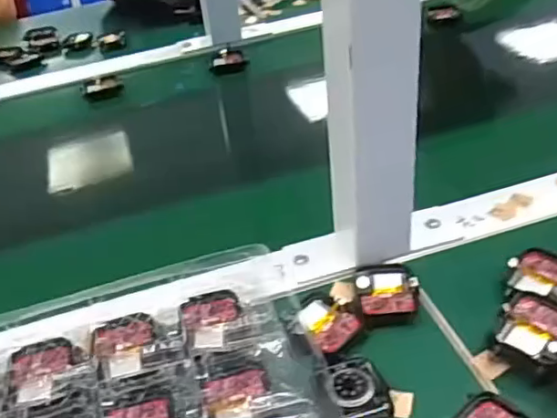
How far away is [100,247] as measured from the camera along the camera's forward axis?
711mm

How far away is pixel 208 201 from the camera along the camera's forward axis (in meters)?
0.777

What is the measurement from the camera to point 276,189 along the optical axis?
79.1 cm

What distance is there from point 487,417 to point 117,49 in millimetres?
685

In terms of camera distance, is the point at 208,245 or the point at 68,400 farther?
the point at 208,245

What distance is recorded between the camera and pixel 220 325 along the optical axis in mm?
343

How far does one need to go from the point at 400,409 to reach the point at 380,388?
0.047 feet

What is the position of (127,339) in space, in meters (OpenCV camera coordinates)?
(-0.088, 0.075, 0.335)

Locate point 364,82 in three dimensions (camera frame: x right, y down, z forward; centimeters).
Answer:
(4.6, -6.8, 31.6)

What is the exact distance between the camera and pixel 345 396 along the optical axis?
30.5 centimetres

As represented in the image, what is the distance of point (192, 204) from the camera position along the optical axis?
30.29 inches

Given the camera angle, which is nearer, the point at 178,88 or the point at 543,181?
the point at 543,181

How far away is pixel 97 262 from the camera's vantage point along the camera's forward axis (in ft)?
2.334

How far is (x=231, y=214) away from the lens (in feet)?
2.582

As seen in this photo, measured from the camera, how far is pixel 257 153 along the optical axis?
30.73 inches

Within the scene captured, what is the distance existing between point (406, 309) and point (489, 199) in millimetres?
134

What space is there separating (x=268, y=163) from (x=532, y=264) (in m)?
0.453

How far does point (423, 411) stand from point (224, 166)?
0.519 m

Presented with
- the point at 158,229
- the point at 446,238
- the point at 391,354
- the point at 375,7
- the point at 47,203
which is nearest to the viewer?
the point at 375,7

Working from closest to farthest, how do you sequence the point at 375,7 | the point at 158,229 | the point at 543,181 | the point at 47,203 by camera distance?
1. the point at 375,7
2. the point at 543,181
3. the point at 47,203
4. the point at 158,229

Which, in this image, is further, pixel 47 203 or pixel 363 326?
pixel 47 203

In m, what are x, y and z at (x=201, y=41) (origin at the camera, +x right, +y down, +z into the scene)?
(-0.101, -0.219, 0.764)
